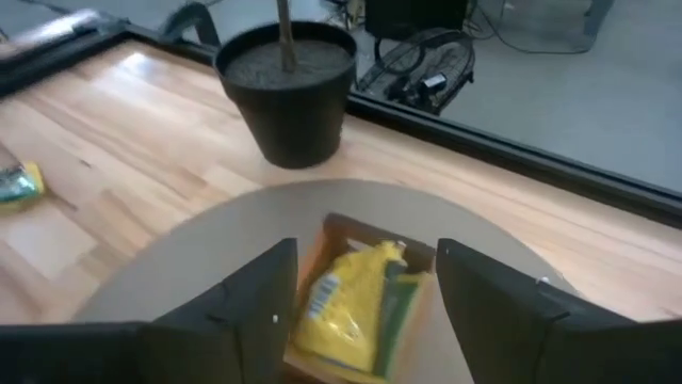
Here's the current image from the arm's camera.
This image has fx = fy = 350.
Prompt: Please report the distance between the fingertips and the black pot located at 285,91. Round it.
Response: 0.17 m

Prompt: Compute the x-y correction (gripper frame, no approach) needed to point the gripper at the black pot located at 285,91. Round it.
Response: left by 0.05 m and up by 0.04 m

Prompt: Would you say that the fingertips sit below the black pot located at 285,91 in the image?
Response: yes

